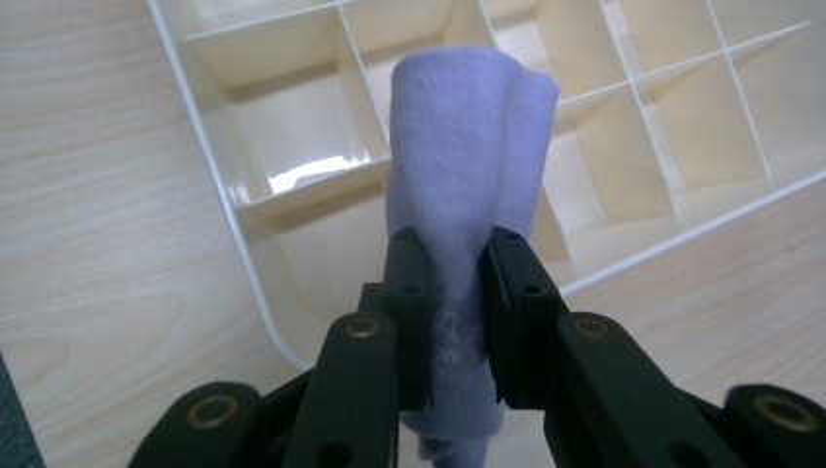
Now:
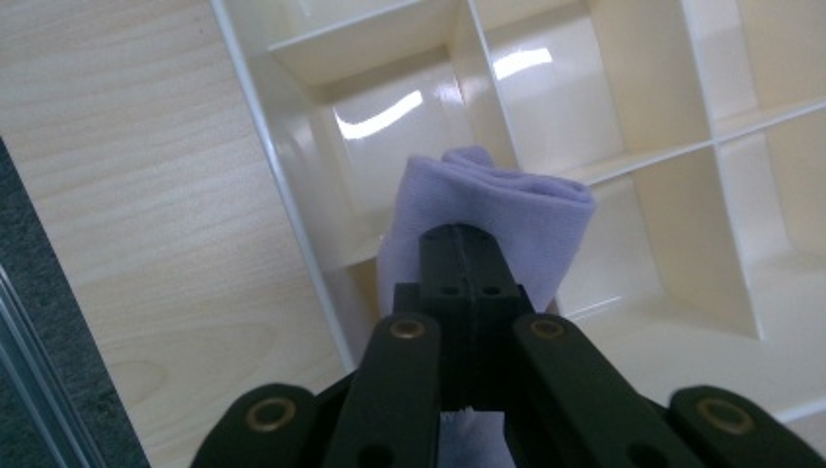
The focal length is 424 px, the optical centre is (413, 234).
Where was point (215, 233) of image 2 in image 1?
[129, 211]
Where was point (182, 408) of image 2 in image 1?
[83, 385]
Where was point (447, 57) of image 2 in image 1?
[335, 70]
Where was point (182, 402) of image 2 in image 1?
[83, 379]
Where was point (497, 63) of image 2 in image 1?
[375, 78]
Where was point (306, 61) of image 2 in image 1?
[219, 57]
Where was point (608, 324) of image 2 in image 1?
hidden
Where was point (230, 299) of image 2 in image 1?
[141, 272]
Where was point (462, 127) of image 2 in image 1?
[350, 125]
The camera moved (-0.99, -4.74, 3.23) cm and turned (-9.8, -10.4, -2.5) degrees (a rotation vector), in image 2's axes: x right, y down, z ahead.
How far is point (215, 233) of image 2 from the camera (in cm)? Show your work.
Same point in image 1: (129, 211)
Lens distortion: small
Corrected for the turn = (129, 211) rotated by (9.8, 10.4, 2.5) degrees = (227, 132)
Disparity in y = 132 - 233 = -101 px
Pixels from centre = 132 - 234 = -102 px
Depth = (focal length * move down - pixels from centre * move ahead) / disparity = (424 * (-4.74) - (-102) * 3.23) / (-101) = (-2009.76 - (-329.46)) / (-101) = -1680.3 / (-101) = 16.6 cm
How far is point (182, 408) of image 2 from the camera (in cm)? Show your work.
Same point in image 1: (83, 385)
Lens distortion: small
Corrected for the turn = (83, 385) rotated by (9.8, 10.4, 2.5) degrees = (198, 285)
Disparity in y = 285 - 408 = -123 px
Pixels from centre = 285 - 234 = 51 px
Depth = (focal length * move down - pixels from centre * move ahead) / disparity = (424 * (-4.74) - 51 * 3.23) / (-123) = (-2009.76 - 164.73) / (-123) = -2174.49 / (-123) = 17.7 cm
